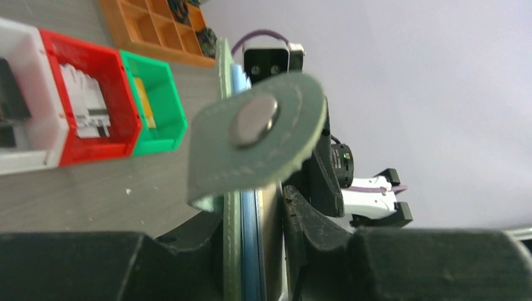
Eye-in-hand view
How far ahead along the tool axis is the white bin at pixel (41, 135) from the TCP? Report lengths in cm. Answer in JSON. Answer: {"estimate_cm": 16.4}
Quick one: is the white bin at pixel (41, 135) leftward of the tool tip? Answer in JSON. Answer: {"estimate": true}
